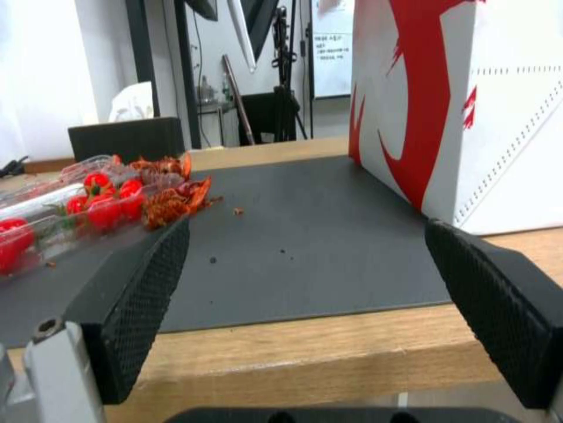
Query: Which is farther from the spot the photo was taken from, the point at (332, 149) or the point at (485, 86)?
a) the point at (485, 86)
b) the point at (332, 149)
Result: b
Query: camera-to-point at (29, 230) minus camera-to-takeout bag @ (468, 117)?
a) 1.7 in
b) 1.0 in
Result: a
Query: Tell me how far into the scene the point at (187, 53) sits, measured from the camera.
a) 30.1 in
b) 143.2 in
c) 85.1 in
d) 50.6 in
Result: d
Query: Please estimate how far the takeout bag @ (468, 117) lies from the point at (29, 230).
a) 22.2 in
b) 10.0 in
c) 14.9 in
Result: c
Query: Distance between the point at (485, 86) and the point at (404, 260) please
a) 9.6 in
b) 4.5 in
Result: b
Query: Estimate the distance between the camera and the point at (404, 260).
a) 80.8 in
b) 8.8 in
c) 38.6 in
d) 18.4 in
Result: b
Query: How far is it from the point at (74, 348) over to the point at (343, 304)?
a) 3.1 in
b) 6.1 in
c) 0.8 in
d) 1.5 in
Result: b
Query: What is the distance between the camera and the point at (343, 304)?
a) 13.4 in
b) 7.5 in
Result: b
